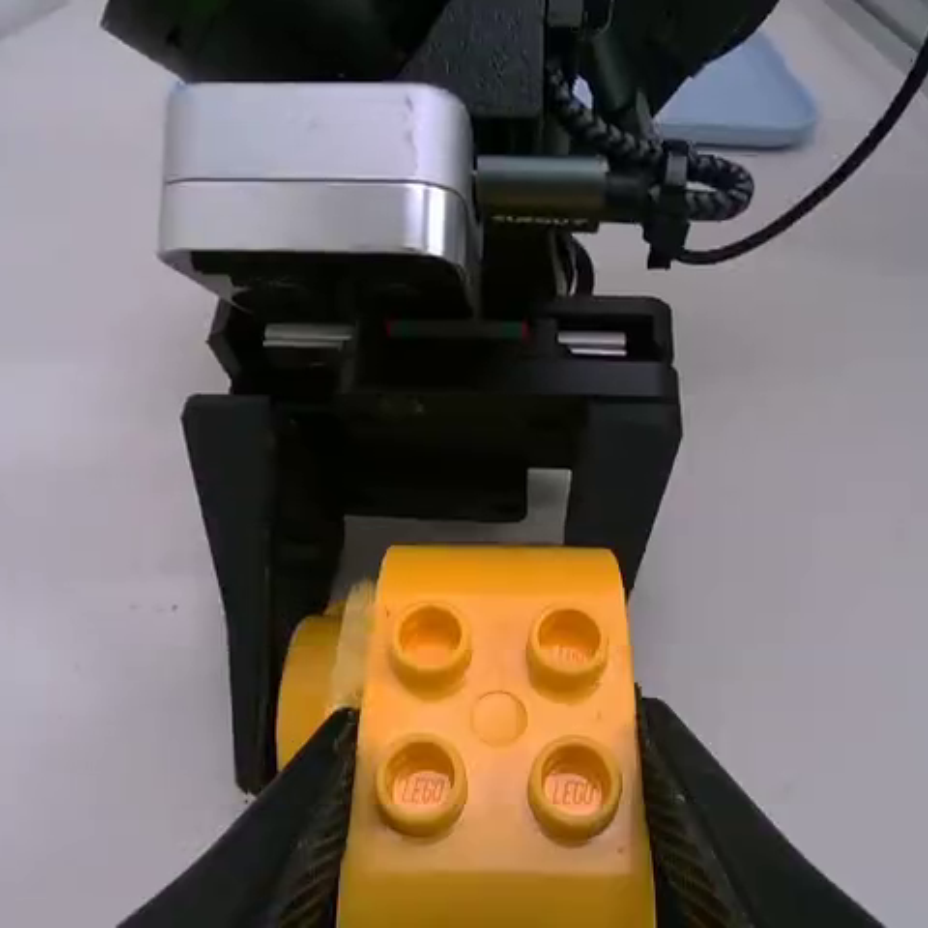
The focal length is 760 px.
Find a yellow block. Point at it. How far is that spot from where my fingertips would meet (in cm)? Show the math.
Where the fingertips would meet: pixel (499, 745), depth ≈ 9.5 cm
Yellow block: pixel (499, 667), depth ≈ 8.7 cm
Ahead = object depth − fingertip depth = 8.7 − 9.5 = -0.8 cm
Right of the fingertips ≈ 0.0 cm
Down from the fingertips ≈ -1.2 cm
Distance = √(ahead² + right² + down²) = √((-0.8)² + 0.0² + (-1.2)²) = 1.4 cm
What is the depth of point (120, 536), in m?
0.216
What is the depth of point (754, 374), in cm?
27.9
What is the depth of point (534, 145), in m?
0.104
